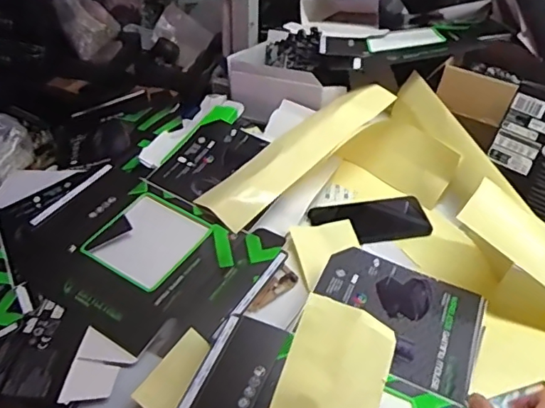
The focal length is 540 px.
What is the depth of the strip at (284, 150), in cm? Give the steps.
Edge pixels: (216, 216), (383, 88)
Real size ≈ 30.7 cm
Size in pixels = sqrt((383 - 216)^2 + (216 - 88)^2) = 210 px
Depth = focal length * real size / size in pixels = 540 * 30.7 / 210 = 78.9 cm
